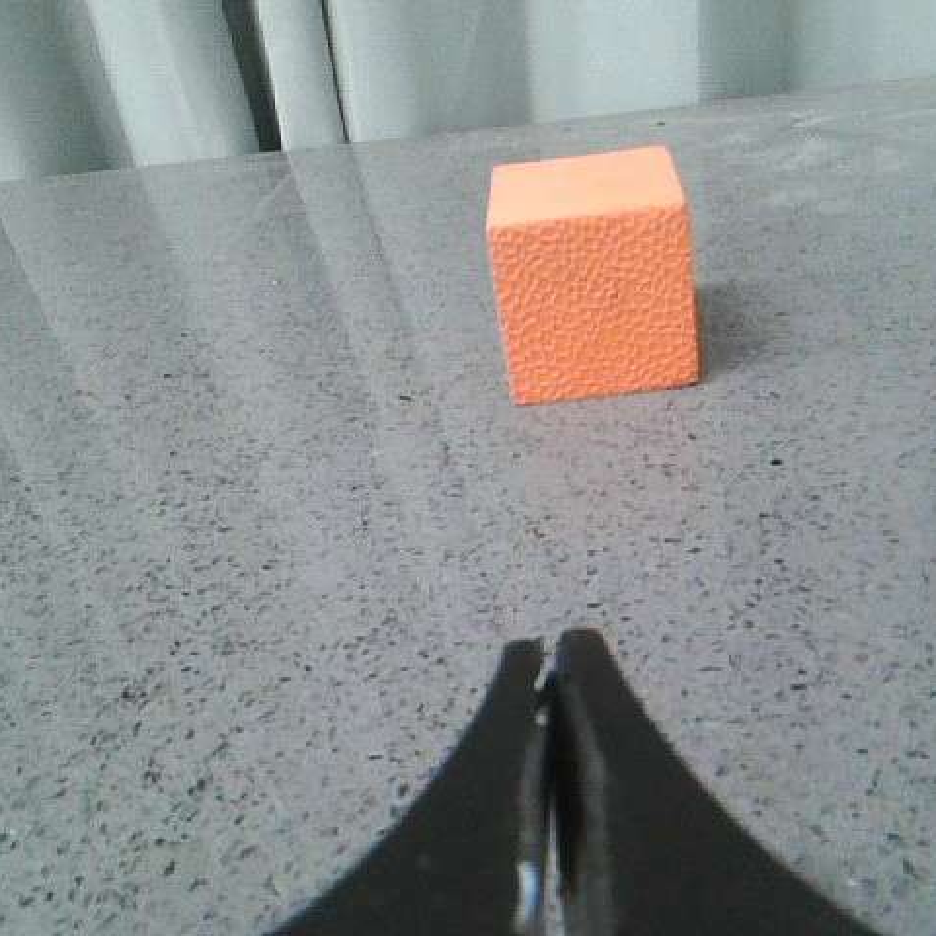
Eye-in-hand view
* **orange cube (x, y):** (593, 297)
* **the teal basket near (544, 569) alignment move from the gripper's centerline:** not in this picture
